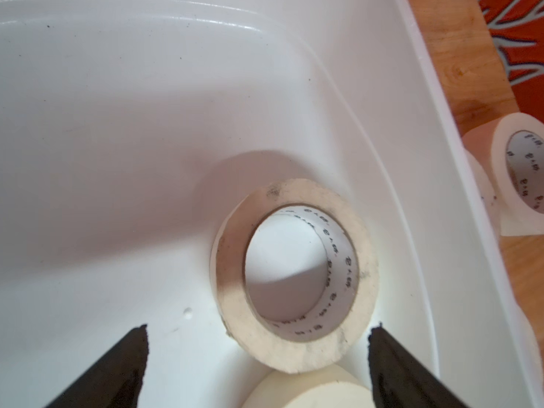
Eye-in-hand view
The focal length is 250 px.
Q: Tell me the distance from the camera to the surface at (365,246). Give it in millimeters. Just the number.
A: 180
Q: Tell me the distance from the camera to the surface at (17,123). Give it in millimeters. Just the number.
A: 148
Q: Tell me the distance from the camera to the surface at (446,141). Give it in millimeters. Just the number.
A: 158
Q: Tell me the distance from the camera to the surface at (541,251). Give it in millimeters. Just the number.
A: 303
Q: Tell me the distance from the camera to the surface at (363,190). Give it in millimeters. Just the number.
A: 213
